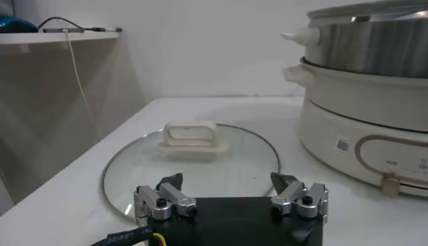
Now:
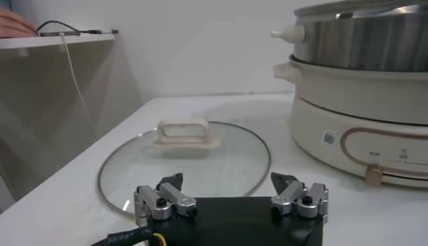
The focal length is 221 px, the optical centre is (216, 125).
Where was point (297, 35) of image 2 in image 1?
[312, 37]
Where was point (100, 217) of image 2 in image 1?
[104, 223]
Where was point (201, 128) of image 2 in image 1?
[209, 131]
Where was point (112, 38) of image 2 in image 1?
[115, 36]
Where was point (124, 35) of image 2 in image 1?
[128, 33]
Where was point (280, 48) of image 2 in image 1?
[287, 50]
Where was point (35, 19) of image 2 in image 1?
[38, 15]
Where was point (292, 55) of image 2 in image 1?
[303, 58]
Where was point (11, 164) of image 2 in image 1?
[9, 162]
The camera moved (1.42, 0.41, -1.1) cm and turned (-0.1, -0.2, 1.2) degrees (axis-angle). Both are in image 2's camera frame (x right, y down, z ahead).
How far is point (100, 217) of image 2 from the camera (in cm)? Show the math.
Same point in image 1: (104, 223)
Lens distortion: small
With the camera's turn undone = (104, 223) rotated by (0.1, 0.2, -1.2) degrees = (107, 225)
Parallax in y = 225 − 217 = 8 px, too small to triangulate
Depth by eye ≈ 27.0 cm
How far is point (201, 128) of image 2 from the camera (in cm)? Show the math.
Same point in image 1: (209, 131)
Lens distortion: small
With the camera's turn undone = (209, 131) rotated by (0.1, 0.2, -1.2) degrees = (210, 131)
Parallax in x = 210 − 201 = 9 px, too small to triangulate
Depth by eye ≈ 36.8 cm
